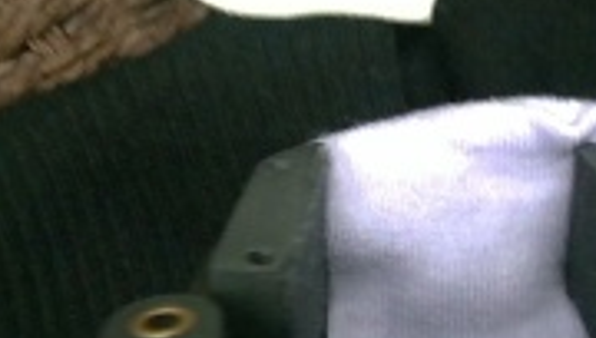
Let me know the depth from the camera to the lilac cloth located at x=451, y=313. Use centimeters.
9.2 cm
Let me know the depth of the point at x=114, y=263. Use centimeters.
10.6 cm
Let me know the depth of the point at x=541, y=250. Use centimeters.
9.1 cm
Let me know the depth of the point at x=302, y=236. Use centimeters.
7.7 cm
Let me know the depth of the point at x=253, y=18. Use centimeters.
11.8 cm
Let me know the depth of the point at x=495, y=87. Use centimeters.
10.8 cm
